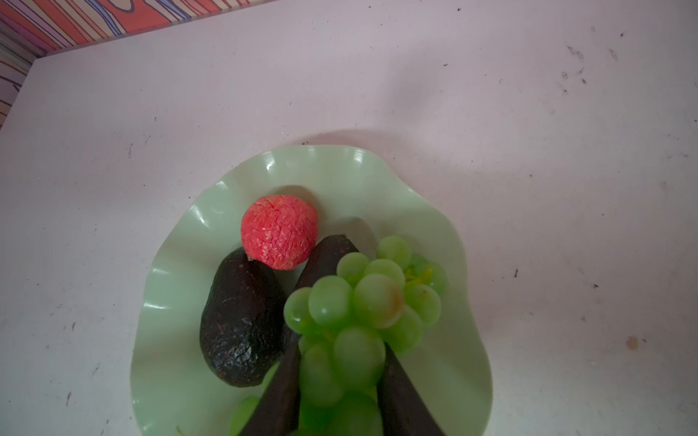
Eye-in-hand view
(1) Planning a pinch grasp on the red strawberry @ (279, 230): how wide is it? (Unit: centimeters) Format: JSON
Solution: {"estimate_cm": 5.4}
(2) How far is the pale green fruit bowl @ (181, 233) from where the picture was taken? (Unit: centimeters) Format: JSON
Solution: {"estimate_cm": 19.1}
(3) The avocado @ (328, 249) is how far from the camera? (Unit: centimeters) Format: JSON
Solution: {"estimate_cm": 16.7}
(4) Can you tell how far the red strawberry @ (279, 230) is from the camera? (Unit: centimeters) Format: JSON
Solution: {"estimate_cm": 16.3}
